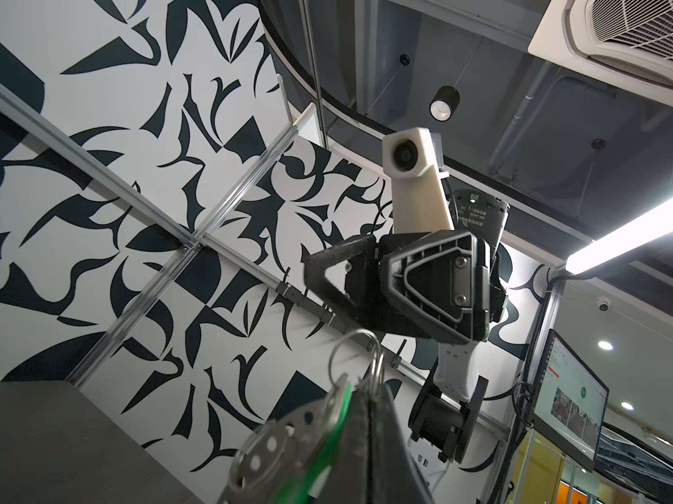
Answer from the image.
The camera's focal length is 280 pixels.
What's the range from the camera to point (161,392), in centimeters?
about 80.9 centimeters
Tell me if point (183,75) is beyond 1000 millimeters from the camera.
nope
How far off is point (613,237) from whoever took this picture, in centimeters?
about 56.1 centimeters
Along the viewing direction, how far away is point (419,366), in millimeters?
about 755 millimeters
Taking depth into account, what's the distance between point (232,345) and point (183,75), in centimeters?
about 64.4 centimeters
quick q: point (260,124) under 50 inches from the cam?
yep
